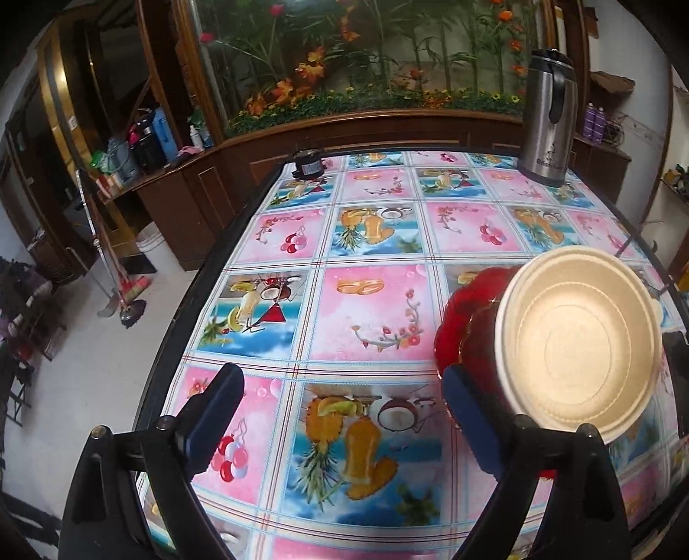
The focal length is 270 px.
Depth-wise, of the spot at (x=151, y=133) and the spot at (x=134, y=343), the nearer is the spot at (x=151, y=133).
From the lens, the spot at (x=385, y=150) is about 0.60 m away.
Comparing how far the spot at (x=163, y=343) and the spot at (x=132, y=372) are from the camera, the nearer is the spot at (x=163, y=343).
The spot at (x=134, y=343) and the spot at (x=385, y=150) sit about 1.72 m from each other.
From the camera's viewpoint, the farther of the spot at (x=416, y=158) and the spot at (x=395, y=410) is the spot at (x=416, y=158).
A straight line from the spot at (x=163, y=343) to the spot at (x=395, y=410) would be 0.30 m long.
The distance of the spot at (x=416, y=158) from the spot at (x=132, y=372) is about 1.70 m.
